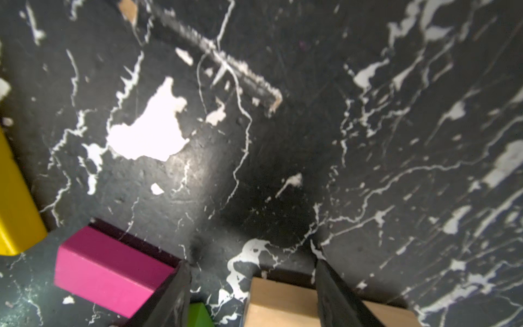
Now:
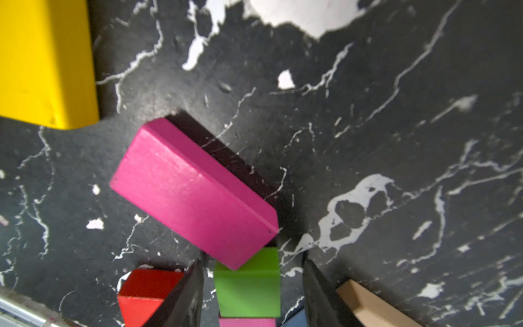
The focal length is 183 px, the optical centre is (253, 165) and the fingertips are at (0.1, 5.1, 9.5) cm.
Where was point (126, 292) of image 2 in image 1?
out of view
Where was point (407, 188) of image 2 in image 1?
[284, 246]
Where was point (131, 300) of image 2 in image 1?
out of view
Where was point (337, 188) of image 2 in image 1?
[229, 253]
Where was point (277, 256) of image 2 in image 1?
[206, 309]
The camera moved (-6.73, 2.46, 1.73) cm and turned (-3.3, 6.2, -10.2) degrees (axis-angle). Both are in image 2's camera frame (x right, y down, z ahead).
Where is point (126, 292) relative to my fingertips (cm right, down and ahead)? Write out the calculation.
Same point in image 1: out of view, so can't triangulate
Depth ≈ 9.0 cm
Right of the camera ≈ -6.3 cm
Down from the camera ≈ 5.8 cm
From the fingertips = (right, down, depth) - fingertips = (-6.3, 5.8, 9.0) - (0.1, 5.1, 9.5) = (-6.4, 0.7, -0.5) cm
If I closed now, would that point be between the fingertips? no
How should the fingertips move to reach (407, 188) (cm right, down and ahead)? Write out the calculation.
Same point in image 1: (284, 246)
Lens distortion: small
With the camera's turn undone = (284, 246) rotated by (3.3, -6.2, 10.2) degrees = (250, 235)
Parallax in x = 250 - 407 = -157 px
Pixels from centre = 250 - 253 = -3 px
Depth = (focal length * move right - pixels from centre * move ahead) / parallax = (183 * (-6.73) - (-3) * 1.73) / (-157) = (-1231.59 - (-5.19)) / (-157) = -1226.4 / (-157) = 7.8 cm
Right of the camera = (x - centre x) * depth / focal length = (407 - 253) * 7.8 / 183 = 6.6 cm
Down from the camera = (y - centre y) * depth / focal length = (188 - 165) * 7.8 / 183 = 1.0 cm
From the fingertips = (right, down, depth) - fingertips = (6.6, 1.0, 7.8) - (0.1, 5.1, 9.5) = (6.5, -4.1, -1.7) cm
If I closed now, would that point be between the fingertips? no
